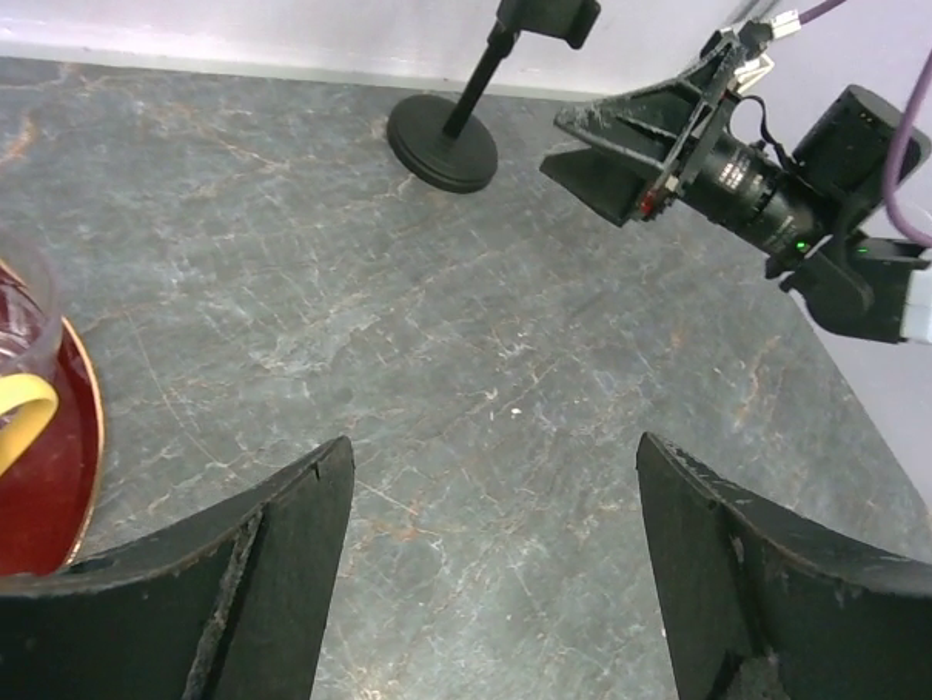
The yellow mug near column 28, row 397 sits 8.6 inches from the gripper's fingertips.
